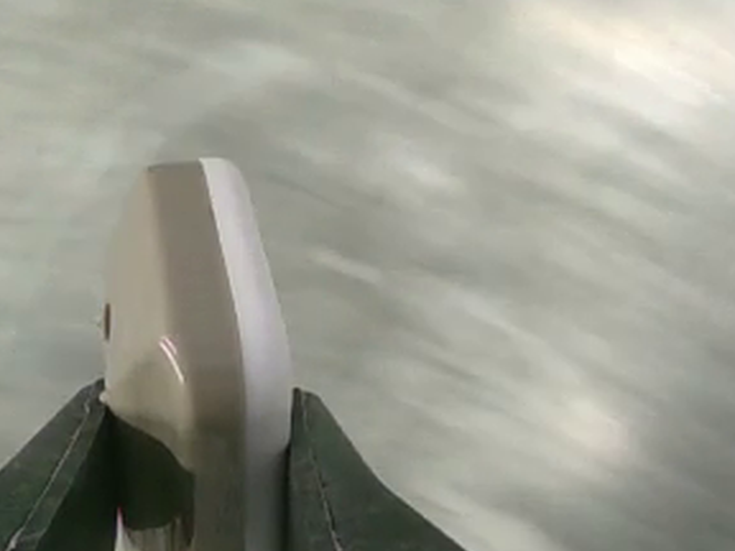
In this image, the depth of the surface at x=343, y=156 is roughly 12.6 inches.
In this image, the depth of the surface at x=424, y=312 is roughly 11.7 inches.
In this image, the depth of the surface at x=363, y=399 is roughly 12.3 inches.
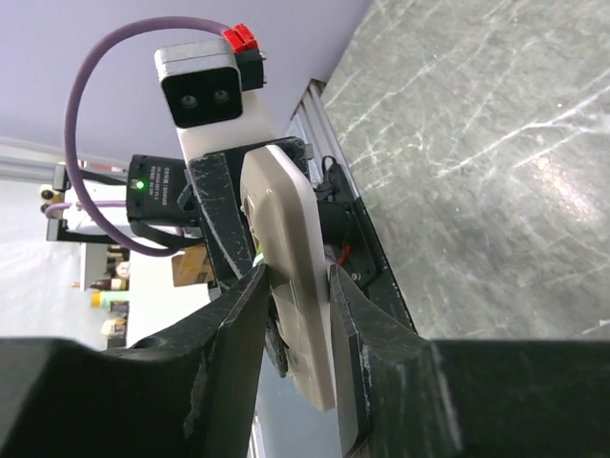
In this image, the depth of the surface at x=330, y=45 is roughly 24.8 inches.
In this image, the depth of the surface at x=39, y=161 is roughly 26.3 inches.
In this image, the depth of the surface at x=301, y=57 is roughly 25.0 inches.
